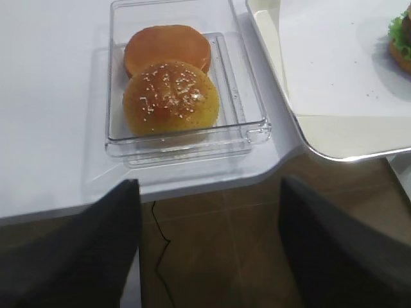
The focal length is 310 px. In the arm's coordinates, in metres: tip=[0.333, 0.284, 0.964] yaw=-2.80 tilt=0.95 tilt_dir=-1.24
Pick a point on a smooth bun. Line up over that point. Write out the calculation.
Smooth bun: pixel (167, 48)
Going straight down, the gripper lands at: (202, 278)
Error right in the image ~ -0.040 m
Error up in the image ~ 0.230 m
Image right, in the arm's axes = (cos(yaw), sin(yaw)) = (cos(-2.80), sin(-2.80)) = (-0.942, -0.335)
Image up, in the arm's axes = (-sin(yaw), cos(yaw)) = (0.335, -0.942)
Move = error right * image right + error up * image up = -0.040 * (-0.942, -0.335) + 0.230 * (0.335, -0.942) = (0.115, -0.203) m
Goal = tip + move = (0.333, 0.284) + (0.115, -0.203) = (0.448, 0.081) m
Length of the move = sqrt(0.115**2 + (-0.203)**2) = 0.233 m
Lined up before the move (within 0.02 m)? 0.233 >= 0.02, so no
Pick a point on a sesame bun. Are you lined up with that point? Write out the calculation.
Sesame bun: pixel (169, 97)
Going straight down, the gripper lands at: (202, 278)
Error right in the image ~ -0.030 m
Error up in the image ~ 0.137 m
Image right, in the arm's axes = (cos(yaw), sin(yaw)) = (cos(-2.80), sin(-2.80)) = (-0.942, -0.335)
Image up, in the arm's axes = (-sin(yaw), cos(yaw)) = (0.335, -0.942)
Move = error right * image right + error up * image up = -0.030 * (-0.942, -0.335) + 0.137 * (0.335, -0.942) = (0.074, -0.119) m
Goal = tip + move = (0.333, 0.284) + (0.074, -0.119) = (0.407, 0.165) m
Length of the move = sqrt(0.074**2 + (-0.119)**2) = 0.140 m
Lined up (within 0.02 m)? 0.140 >= 0.02, so no
